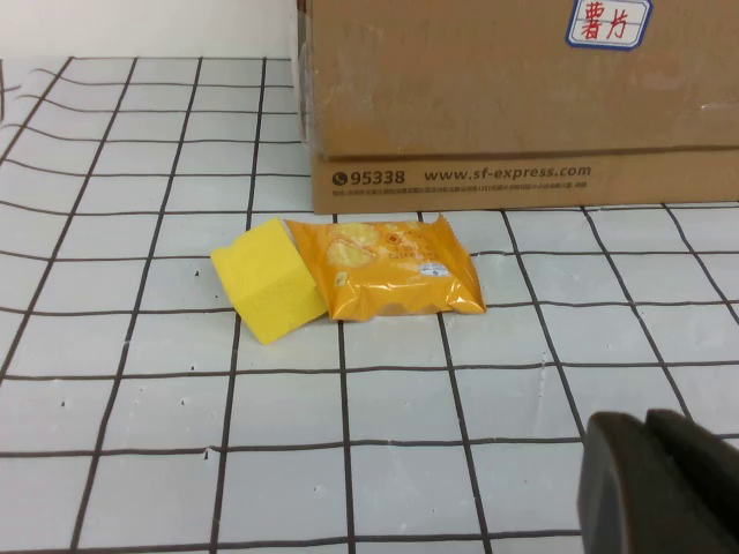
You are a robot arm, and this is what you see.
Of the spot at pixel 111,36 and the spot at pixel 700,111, the spot at pixel 111,36 is lower.
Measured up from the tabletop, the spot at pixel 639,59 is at 96 millimeters.
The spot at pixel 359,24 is 115 millimeters above the tabletop.
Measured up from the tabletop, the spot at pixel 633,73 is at 88 millimeters.
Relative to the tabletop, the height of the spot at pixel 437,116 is 66 millimeters.
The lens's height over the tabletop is 237 millimeters.
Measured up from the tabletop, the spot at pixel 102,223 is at 0 millimeters.
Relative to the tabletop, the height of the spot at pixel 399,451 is 0 millimeters.
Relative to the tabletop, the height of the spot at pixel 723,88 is 80 millimeters.
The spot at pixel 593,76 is 87 millimeters above the tabletop.
